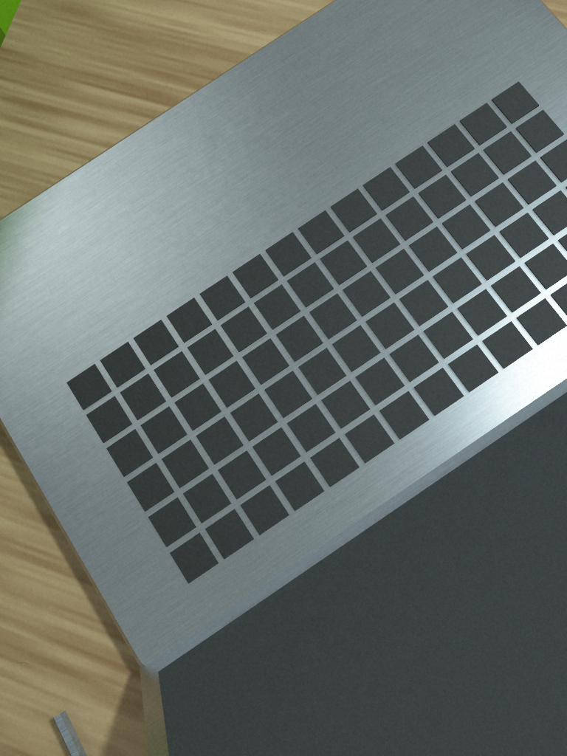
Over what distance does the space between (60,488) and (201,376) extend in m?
0.083

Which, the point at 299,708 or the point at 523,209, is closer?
the point at 299,708

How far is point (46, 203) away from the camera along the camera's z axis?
15.70 inches

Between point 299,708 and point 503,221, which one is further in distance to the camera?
point 503,221

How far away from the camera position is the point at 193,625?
0.348m

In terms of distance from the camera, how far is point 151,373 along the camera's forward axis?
0.374 m

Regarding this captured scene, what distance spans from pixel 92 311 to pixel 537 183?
22.1cm

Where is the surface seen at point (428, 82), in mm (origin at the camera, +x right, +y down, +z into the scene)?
(72, -146, 392)

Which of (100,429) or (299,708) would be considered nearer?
(299,708)

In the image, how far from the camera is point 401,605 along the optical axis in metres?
0.291

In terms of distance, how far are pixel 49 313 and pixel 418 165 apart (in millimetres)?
193

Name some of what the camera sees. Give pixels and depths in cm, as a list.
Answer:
- laptop (319, 387): 36.4 cm

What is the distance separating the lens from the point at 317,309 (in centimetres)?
37.2

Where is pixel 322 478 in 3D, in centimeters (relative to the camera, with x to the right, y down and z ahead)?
(1.8, 4.5, 35.6)

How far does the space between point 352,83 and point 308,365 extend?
146 millimetres

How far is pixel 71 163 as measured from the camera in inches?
16.36

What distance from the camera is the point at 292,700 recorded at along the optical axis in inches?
11.05

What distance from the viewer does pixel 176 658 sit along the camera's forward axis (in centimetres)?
33.9
